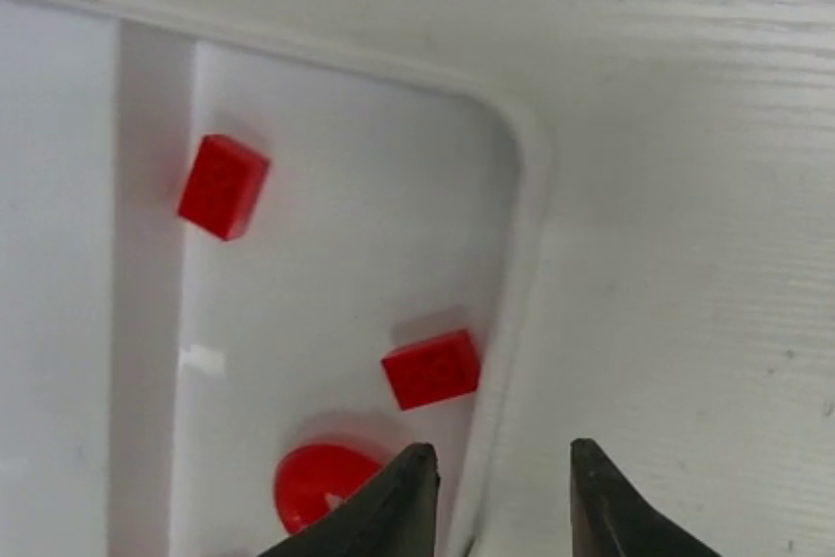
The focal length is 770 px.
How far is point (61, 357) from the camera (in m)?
0.243
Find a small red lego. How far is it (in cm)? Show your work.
Position in the image: (228, 172)
Edges: (207, 230), (239, 142)
Size in pixels = sqrt((239 - 207)**2 + (230 - 142)**2) = 94 px
Physical size ~ 2.6 cm
Distance = focal length * physical size / size in pixels = 770 * 2.6 / 94 = 21.3 cm
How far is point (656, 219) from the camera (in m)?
0.199
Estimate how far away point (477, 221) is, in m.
0.205
